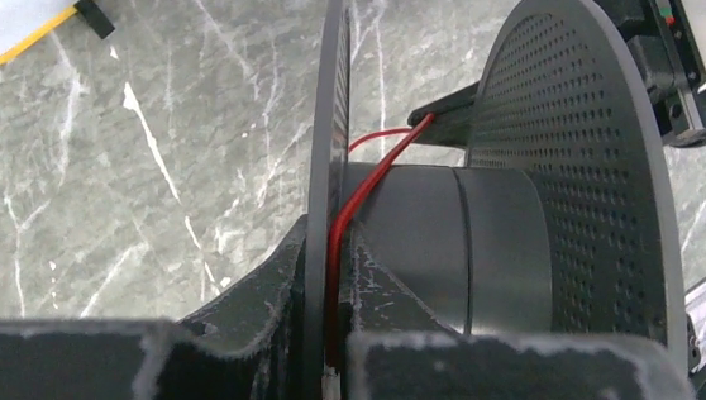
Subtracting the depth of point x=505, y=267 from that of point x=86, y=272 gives 10.3 inches.
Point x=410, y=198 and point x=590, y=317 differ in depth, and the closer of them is point x=590, y=317.
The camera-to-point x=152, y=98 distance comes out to 16.7 inches.
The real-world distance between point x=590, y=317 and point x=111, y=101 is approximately 15.2 inches.
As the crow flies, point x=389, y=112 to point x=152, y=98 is 8.0 inches.
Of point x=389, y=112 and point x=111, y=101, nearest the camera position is point x=111, y=101.
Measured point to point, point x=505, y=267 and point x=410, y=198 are 1.4 inches apart.
